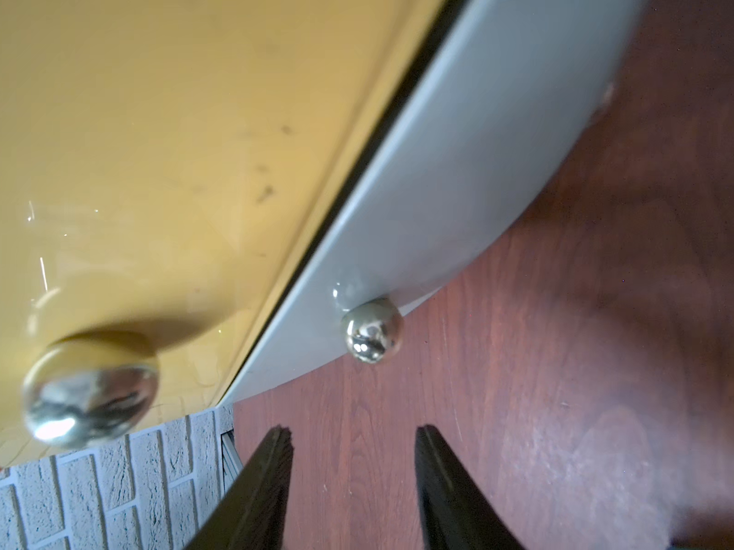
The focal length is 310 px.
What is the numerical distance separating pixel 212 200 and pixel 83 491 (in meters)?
0.690

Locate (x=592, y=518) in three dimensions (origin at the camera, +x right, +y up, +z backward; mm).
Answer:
(82, -82, -116)

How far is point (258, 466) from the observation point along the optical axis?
72 mm

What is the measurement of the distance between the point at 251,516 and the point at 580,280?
0.390 feet

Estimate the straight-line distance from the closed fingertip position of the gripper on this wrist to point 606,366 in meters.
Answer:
0.088

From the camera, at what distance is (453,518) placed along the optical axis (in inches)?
2.63

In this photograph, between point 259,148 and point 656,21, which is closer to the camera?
point 259,148

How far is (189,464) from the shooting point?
0.572 m

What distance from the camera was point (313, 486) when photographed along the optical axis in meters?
0.294

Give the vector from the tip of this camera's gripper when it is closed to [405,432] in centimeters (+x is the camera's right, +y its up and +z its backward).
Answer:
(2.6, -3.9, -9.3)

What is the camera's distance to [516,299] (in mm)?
130

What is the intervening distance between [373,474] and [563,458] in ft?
0.443

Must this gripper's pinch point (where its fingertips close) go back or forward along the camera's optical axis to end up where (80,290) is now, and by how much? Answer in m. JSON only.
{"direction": "back", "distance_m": 0.045}

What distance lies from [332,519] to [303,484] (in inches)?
2.07

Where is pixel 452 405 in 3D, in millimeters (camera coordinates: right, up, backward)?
(43, -62, -160)

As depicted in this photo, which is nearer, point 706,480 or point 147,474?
point 706,480

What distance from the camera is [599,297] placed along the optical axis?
0.108 metres

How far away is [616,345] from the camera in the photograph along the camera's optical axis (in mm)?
106

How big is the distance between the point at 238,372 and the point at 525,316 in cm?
12.3

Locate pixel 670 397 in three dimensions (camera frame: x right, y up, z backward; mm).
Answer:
(91, -35, -97)

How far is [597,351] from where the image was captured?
0.361 feet

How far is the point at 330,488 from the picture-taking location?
0.879ft

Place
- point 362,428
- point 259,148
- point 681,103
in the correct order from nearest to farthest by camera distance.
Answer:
point 259,148
point 681,103
point 362,428

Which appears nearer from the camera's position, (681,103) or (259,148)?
(259,148)

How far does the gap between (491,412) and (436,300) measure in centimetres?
5.4

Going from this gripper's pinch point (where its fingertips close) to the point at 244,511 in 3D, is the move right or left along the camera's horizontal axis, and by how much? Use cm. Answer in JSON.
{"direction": "left", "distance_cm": 2.1}

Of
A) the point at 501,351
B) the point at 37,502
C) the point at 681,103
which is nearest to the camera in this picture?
the point at 681,103
